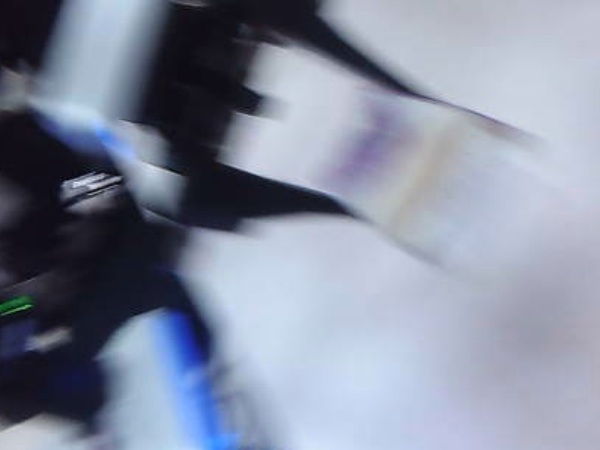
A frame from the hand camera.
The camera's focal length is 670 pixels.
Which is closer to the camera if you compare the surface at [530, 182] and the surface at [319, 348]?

the surface at [530, 182]

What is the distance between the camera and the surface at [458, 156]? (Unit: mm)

219 mm

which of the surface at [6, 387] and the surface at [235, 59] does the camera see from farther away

the surface at [6, 387]

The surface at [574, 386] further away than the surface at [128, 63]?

yes

